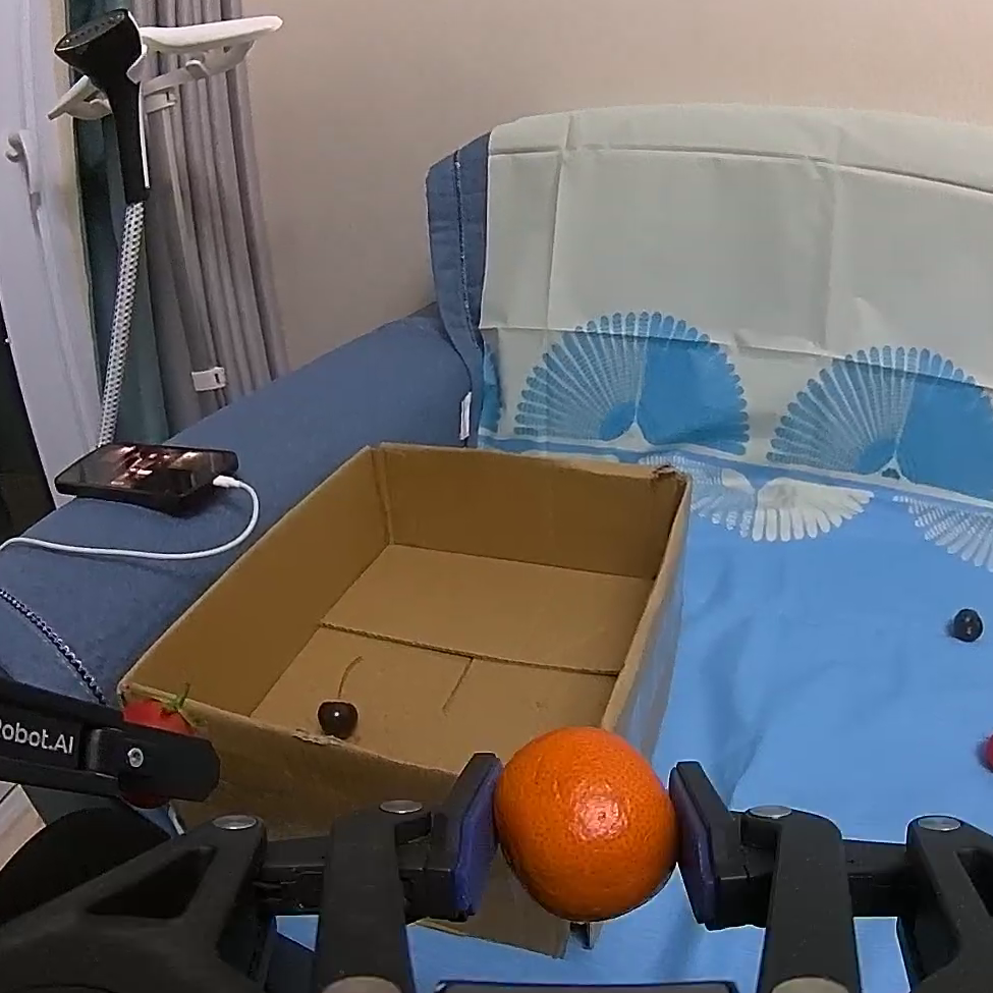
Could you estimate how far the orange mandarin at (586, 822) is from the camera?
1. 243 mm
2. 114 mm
2. 114 mm

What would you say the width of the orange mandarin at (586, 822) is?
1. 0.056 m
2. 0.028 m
2. 0.028 m

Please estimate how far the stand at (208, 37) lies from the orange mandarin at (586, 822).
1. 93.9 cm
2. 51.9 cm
1. 93.9 cm

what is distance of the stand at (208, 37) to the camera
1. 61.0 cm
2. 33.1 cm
1. 61.0 cm

